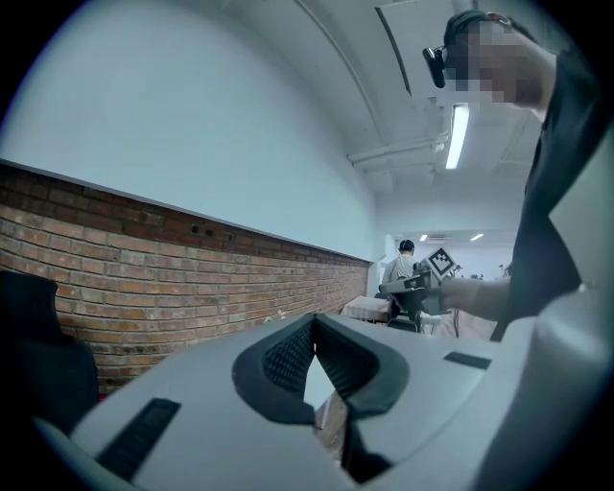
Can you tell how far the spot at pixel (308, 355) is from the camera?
The spot at pixel (308, 355) appears at a camera distance of 7.5 cm.
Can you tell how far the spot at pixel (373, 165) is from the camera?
The spot at pixel (373, 165) appears at a camera distance of 244.6 cm.
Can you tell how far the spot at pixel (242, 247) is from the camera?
The spot at pixel (242, 247) appears at a camera distance of 81.9 cm.
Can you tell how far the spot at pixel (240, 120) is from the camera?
The spot at pixel (240, 120) appears at a camera distance of 61.7 cm.
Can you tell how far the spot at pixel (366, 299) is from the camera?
The spot at pixel (366, 299) appears at a camera distance of 220.8 cm.
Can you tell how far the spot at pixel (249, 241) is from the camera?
The spot at pixel (249, 241) appears at a camera distance of 86.2 cm.
